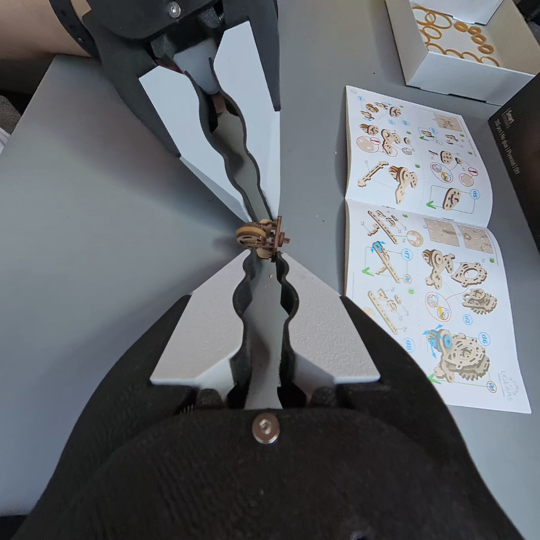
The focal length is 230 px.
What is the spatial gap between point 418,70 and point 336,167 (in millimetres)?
170

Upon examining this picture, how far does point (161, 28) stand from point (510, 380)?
313mm

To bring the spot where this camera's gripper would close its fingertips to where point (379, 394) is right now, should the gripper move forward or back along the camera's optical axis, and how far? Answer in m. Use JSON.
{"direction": "back", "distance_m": 0.093}

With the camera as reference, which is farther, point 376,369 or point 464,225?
point 464,225

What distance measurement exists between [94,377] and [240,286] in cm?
10.8

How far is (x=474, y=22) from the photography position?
346mm

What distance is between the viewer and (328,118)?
233mm

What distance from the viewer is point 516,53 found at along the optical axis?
1.001 ft

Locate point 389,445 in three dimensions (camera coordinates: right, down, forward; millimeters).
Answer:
(25, 37, 47)

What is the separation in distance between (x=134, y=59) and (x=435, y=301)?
249 millimetres

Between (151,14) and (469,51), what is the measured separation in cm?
43.7

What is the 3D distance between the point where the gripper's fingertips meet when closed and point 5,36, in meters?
0.305

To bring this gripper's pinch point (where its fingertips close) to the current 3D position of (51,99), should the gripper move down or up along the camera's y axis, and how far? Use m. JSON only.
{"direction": "up", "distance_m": 0.128}

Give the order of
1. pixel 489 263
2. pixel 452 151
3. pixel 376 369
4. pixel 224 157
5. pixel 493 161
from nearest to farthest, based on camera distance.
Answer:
pixel 376 369 → pixel 224 157 → pixel 489 263 → pixel 452 151 → pixel 493 161

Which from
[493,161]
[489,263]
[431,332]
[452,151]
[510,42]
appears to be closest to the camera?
[431,332]

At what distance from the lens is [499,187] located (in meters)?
0.238

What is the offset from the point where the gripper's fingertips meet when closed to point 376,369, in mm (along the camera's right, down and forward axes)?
(33, 42, -87)

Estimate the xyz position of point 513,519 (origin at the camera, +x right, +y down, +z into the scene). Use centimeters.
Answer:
(15.1, 15.5, 14.0)

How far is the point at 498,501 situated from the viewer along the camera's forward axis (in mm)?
142

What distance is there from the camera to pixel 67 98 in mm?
191

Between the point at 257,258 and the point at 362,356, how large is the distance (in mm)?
114

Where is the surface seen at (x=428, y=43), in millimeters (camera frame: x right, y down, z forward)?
(216, -307, 308)

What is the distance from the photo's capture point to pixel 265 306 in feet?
0.525

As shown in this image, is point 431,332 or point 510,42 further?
point 510,42

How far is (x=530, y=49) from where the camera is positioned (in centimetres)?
29.0

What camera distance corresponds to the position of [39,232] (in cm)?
15.2
